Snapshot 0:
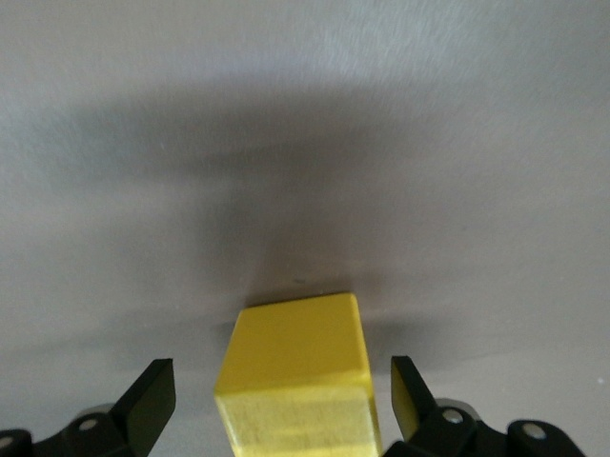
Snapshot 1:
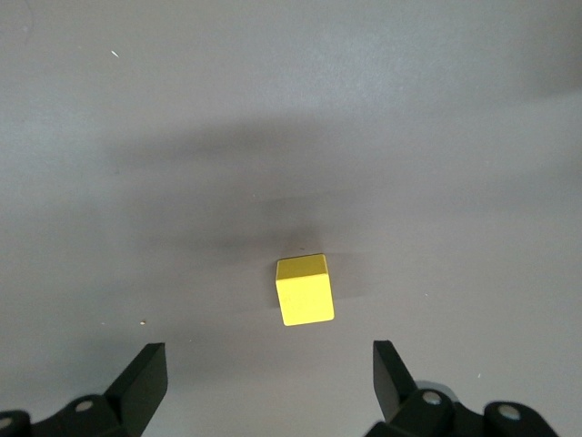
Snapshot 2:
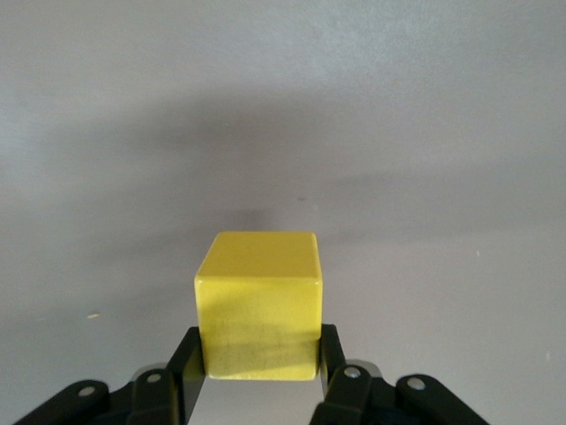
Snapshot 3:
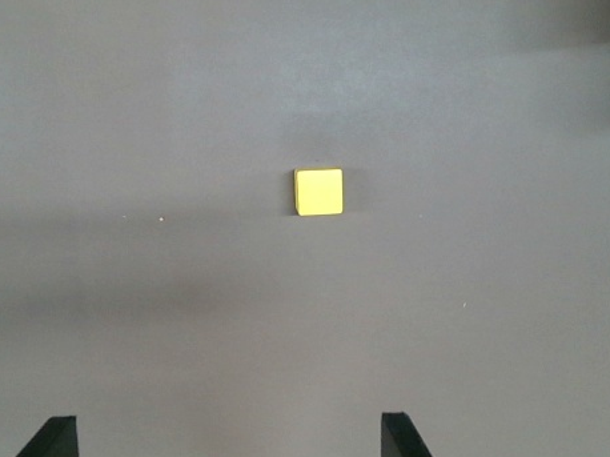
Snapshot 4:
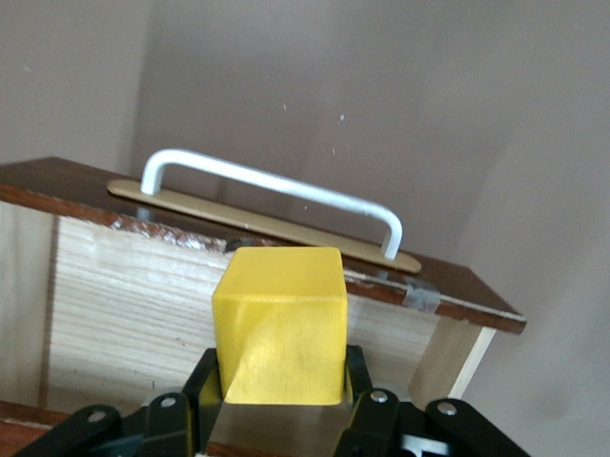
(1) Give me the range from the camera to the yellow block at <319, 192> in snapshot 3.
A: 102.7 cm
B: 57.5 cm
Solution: B
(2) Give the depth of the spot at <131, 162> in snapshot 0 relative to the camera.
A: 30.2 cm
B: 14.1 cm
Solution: B
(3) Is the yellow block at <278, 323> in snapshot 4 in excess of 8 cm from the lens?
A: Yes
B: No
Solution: A
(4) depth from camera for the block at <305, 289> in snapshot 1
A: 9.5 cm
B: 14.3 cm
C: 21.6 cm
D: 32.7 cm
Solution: D
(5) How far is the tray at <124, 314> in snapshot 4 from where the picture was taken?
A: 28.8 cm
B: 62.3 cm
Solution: A
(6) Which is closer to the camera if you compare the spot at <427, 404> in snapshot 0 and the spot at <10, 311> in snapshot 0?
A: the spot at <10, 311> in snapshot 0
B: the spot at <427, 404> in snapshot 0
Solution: B
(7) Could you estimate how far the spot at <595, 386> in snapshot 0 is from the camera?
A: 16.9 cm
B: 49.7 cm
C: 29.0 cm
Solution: A
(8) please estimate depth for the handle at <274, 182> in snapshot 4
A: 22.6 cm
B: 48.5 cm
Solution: A
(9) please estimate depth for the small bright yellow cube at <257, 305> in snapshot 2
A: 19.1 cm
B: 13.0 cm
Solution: B
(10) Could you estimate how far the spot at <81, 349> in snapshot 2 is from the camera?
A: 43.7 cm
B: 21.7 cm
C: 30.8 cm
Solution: C
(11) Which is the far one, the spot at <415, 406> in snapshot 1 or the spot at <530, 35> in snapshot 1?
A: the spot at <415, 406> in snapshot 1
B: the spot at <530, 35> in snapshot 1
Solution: B
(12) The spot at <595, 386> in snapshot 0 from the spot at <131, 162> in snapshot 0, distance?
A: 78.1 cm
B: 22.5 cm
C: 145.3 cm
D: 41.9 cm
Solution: B
